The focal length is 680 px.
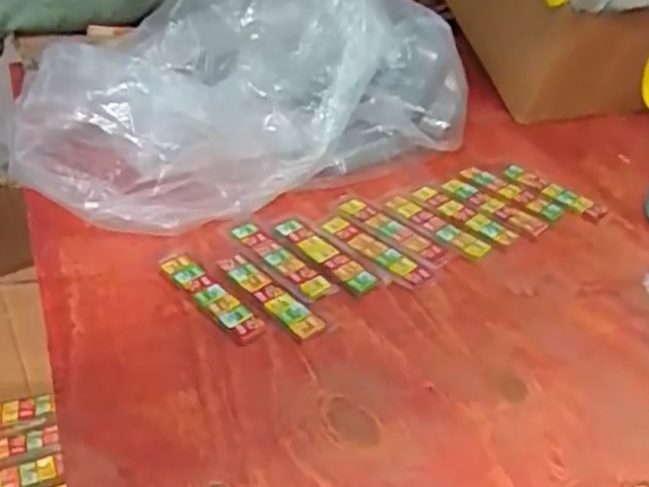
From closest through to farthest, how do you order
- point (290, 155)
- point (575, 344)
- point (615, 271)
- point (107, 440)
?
point (107, 440) → point (575, 344) → point (615, 271) → point (290, 155)

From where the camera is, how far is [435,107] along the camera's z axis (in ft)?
2.61

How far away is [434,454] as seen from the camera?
1.543ft

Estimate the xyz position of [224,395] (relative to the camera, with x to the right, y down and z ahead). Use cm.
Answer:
(-7.3, 11.1, 50.2)

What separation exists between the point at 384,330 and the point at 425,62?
1.206ft

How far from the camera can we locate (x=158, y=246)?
0.64 metres

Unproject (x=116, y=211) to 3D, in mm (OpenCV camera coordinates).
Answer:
(-194, -30, 638)

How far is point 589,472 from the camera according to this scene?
0.47 meters

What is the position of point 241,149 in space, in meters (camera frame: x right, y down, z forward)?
(-0.087, -0.098, 0.713)

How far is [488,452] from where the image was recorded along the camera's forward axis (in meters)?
0.48

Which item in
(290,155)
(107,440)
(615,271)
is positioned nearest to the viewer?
(107,440)

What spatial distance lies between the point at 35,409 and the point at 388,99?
0.52 meters

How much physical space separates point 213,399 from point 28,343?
1.063 feet

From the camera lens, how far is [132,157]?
2.224ft

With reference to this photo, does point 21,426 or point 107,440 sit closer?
point 107,440

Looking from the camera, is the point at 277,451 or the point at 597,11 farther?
the point at 597,11

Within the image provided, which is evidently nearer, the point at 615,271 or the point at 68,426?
the point at 68,426

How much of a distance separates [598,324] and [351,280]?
21.7 centimetres

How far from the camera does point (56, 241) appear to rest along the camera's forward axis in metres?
0.65

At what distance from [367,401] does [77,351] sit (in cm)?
22.7

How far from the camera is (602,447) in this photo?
0.48 meters

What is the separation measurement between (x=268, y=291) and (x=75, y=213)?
0.682 ft

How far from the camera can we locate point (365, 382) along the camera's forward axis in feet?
1.70
